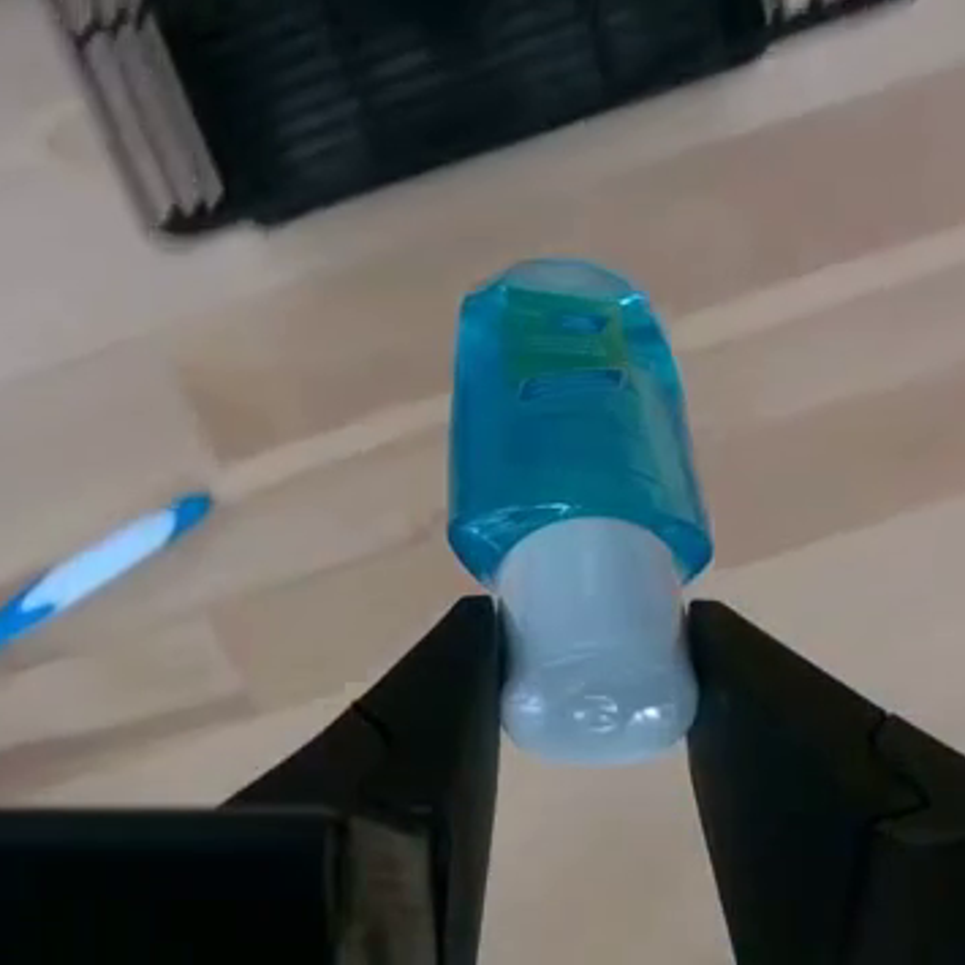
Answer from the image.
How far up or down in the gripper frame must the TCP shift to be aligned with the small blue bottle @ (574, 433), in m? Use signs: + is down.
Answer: -0.021
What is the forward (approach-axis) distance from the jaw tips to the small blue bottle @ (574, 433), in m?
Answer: 0.018
